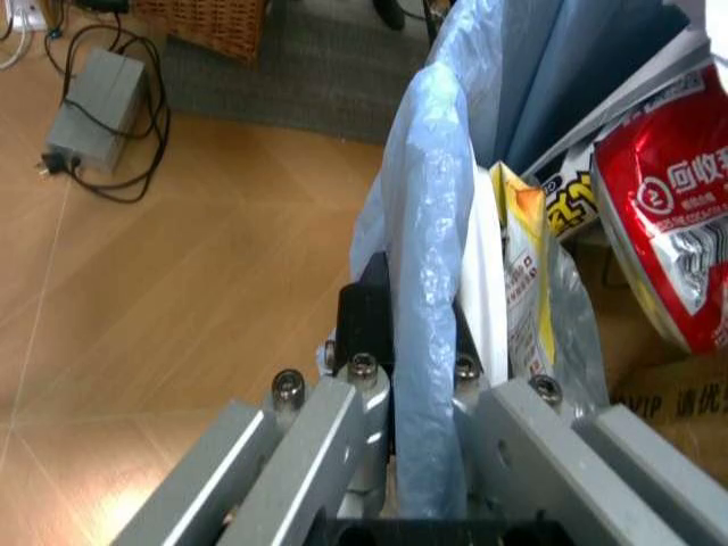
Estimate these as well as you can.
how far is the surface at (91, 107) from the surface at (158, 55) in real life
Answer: Estimated: 22.6 cm.
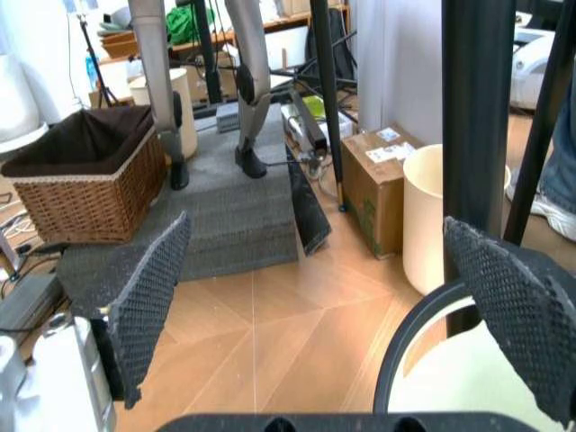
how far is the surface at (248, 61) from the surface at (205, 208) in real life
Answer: Estimated: 38.9 cm.
